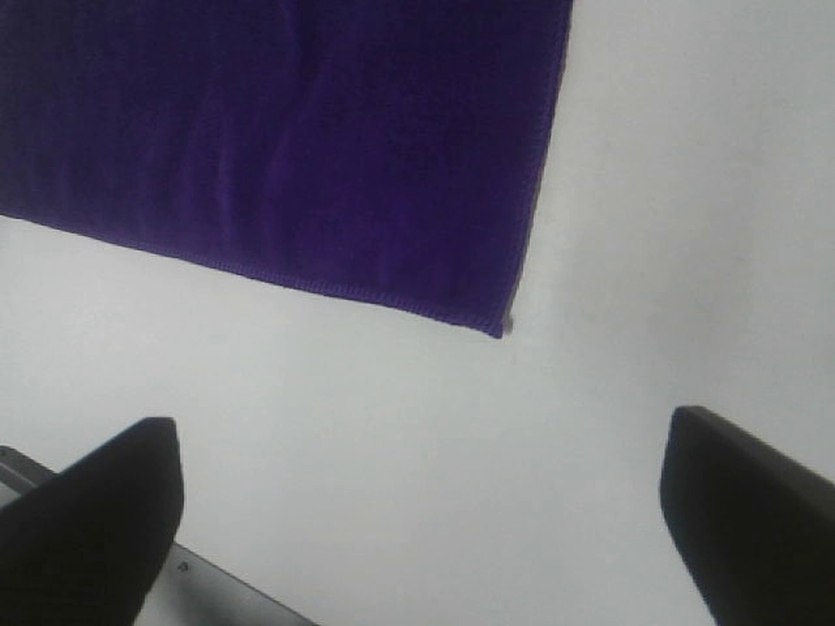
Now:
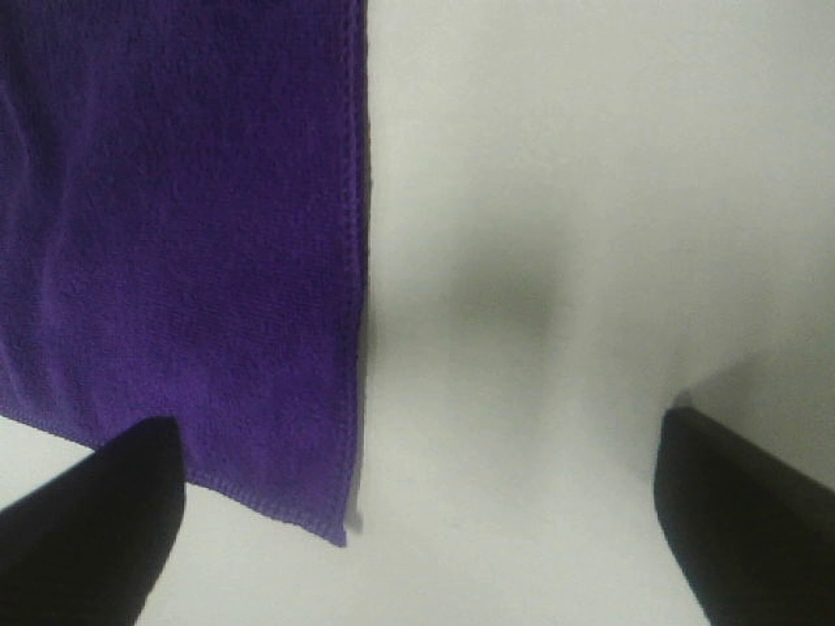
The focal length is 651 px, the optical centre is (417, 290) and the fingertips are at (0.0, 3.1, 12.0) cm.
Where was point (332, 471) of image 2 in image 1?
[497, 281]
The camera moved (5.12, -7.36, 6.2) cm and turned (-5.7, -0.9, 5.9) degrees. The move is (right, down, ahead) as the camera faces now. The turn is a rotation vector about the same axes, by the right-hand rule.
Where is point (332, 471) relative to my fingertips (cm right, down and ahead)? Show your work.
In image 1: (497, 281)
Lens distortion: small
Corrected for the turn = (497, 281) rotated by (5.7, 0.9, -5.9) degrees = (503, 207)
Shift in y = 207 - 471 = -264 px
Pixels from centre = 207 - 290 = -83 px
Depth = (focal length * move down - pixels from centre * move ahead) / shift = (651 * (-7.36) - (-83) * 6.2) / (-264) = (-4791.36 - (-514.6)) / (-264) = -4276.76 / (-264) = 16.2 cm
Right of the camera = (x - centre x) * depth / focal length = (332 - 417) * 16.2 / 651 = -2.1 cm
Down from the camera = (y - centre y) * depth / focal length = (471 - 290) * 16.2 / 651 = 4.5 cm
From the fingertips = (right, down, depth) - fingertips = (-2.1, 4.5, 16.2) - (0.0, 3.1, 12.0) = (-2.1, 1.4, 4.2) cm
Between the fingers? no
